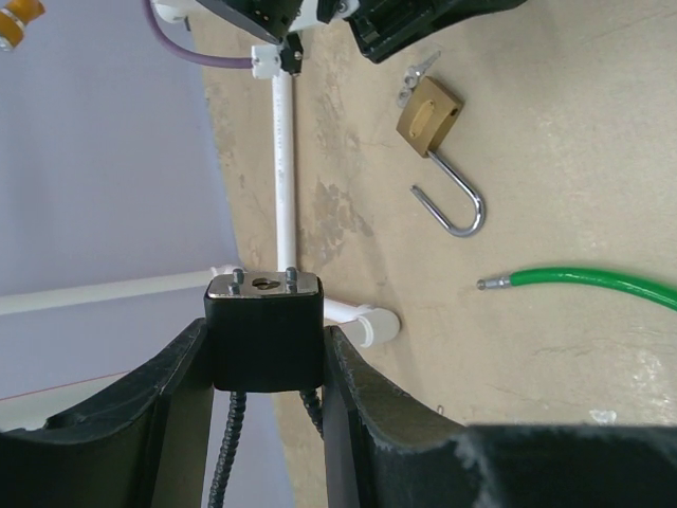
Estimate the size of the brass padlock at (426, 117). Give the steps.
True size ~ 5.7 cm
Opposite edges: (410, 143), (446, 87)
Size in pixels = sqrt((446 - 410)**2 + (143 - 87)**2) = 67 px
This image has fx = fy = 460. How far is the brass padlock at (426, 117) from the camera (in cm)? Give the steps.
Depth = focal length * true size / size in pixels = 460 * 5.7 / 67 = 39.1 cm
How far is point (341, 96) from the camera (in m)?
0.518
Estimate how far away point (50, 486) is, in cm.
4.8
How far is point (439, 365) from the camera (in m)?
0.444
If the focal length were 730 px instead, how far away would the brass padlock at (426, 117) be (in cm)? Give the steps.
Depth = focal length * true size / size in pixels = 730 * 5.7 / 67 = 62.1 cm
